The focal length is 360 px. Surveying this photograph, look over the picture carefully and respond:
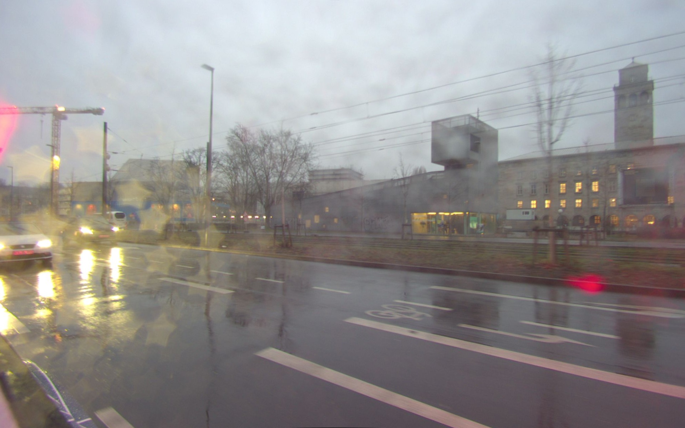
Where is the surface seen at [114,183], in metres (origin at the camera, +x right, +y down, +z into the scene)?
(-17.71, -2.27, 28.32)

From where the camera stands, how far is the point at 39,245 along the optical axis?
40.7 ft

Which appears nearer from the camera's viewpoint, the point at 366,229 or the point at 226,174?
the point at 366,229

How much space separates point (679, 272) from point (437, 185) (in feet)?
116

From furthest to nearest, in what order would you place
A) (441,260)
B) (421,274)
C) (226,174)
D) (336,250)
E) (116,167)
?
(226,174)
(116,167)
(336,250)
(441,260)
(421,274)

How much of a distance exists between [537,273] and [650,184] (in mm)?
46974

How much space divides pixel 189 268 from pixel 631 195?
169 ft

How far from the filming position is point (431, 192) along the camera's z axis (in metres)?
43.2

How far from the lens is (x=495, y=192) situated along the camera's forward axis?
4601 centimetres

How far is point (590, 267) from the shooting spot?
8.62 meters

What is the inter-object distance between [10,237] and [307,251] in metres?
10.1

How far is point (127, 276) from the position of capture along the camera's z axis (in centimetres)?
912

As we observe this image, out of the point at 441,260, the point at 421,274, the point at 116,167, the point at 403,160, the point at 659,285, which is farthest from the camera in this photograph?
the point at 116,167

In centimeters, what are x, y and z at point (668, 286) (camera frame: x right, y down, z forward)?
(613, 133, 660)

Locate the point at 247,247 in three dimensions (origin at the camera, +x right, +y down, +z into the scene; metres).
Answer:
(-4.27, 1.62, 16.97)

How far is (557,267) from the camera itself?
8.85 m

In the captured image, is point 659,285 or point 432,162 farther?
point 432,162

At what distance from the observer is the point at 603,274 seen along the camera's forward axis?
7.77 meters

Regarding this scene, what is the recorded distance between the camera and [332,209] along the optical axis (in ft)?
179

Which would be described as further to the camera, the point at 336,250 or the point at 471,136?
the point at 471,136

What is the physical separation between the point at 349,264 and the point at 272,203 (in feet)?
219

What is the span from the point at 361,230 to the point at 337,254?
30.0 metres

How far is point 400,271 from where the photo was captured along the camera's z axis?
9.64 m
